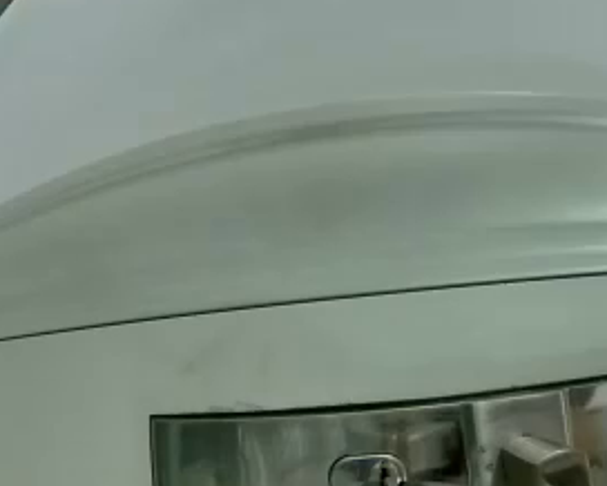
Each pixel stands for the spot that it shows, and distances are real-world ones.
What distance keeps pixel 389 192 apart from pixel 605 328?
0.472 ft

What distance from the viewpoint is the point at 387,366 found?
15.5cm

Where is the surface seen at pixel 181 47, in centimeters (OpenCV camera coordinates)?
(-11.5, -18.1, 30.8)

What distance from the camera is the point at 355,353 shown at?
0.162 meters

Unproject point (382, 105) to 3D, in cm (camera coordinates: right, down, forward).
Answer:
(4.5, -8.6, 20.4)

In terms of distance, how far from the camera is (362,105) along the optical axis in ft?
0.684

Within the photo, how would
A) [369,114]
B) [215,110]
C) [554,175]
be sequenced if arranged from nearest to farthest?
[554,175] < [369,114] < [215,110]

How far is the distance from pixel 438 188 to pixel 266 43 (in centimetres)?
19.5

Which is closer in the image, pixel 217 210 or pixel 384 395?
pixel 384 395

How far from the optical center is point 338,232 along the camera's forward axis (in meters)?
0.185

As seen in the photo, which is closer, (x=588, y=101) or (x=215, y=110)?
(x=588, y=101)

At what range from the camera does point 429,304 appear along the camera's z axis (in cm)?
16.3

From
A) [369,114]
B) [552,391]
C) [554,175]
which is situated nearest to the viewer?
[552,391]

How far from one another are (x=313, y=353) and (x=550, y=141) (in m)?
0.183

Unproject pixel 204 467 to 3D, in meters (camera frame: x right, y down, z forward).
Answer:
(-0.059, 0.115, 0.156)

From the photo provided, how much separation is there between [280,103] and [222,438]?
0.205 meters

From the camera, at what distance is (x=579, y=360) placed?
128 mm

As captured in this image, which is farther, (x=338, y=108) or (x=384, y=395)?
(x=338, y=108)

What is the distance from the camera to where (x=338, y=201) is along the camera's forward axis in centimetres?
19.0

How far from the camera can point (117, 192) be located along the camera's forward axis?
0.237 m

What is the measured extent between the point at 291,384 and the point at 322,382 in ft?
0.054

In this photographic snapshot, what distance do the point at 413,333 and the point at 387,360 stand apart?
0.020 meters

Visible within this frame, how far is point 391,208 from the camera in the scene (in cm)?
18.1
